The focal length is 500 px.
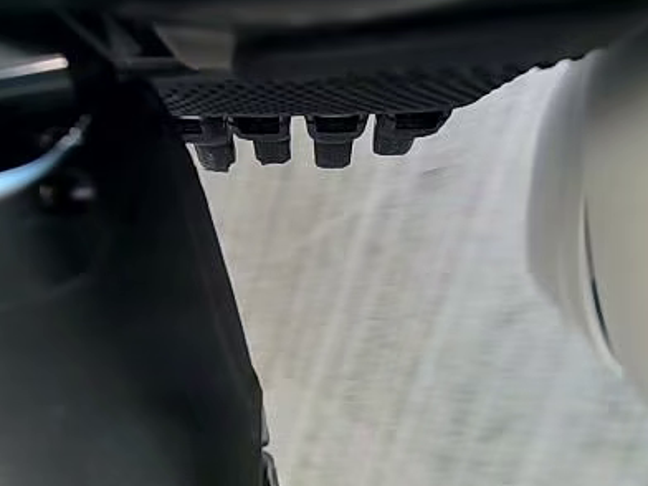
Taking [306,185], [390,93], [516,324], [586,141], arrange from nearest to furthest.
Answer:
1. [390,93]
2. [586,141]
3. [516,324]
4. [306,185]

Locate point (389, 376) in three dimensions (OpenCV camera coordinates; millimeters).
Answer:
(93, 194, 723)

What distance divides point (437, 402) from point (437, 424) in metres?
0.029

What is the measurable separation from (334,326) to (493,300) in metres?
0.245

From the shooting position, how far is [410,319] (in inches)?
27.89

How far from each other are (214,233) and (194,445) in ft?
0.095

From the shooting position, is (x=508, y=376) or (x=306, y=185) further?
(x=306, y=185)

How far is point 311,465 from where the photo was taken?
0.788 m

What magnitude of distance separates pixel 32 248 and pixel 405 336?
2.272ft

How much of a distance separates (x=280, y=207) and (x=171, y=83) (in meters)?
0.776

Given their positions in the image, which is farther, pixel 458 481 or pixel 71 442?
pixel 458 481

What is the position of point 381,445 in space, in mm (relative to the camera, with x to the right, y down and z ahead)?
(81, 296, 724)

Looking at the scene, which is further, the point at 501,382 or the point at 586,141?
the point at 501,382

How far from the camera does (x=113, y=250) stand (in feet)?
0.167

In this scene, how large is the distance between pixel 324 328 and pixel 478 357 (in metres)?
0.239

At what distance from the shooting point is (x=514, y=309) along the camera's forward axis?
63.1cm

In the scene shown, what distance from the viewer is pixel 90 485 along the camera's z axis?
0.182 ft

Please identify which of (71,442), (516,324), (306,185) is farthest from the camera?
(306,185)

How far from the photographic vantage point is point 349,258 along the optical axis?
76.7 centimetres

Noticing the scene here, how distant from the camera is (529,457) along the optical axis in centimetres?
61.4

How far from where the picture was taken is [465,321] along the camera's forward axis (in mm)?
665

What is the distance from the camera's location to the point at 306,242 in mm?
813

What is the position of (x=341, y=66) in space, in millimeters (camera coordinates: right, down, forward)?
(2, -21, 61)
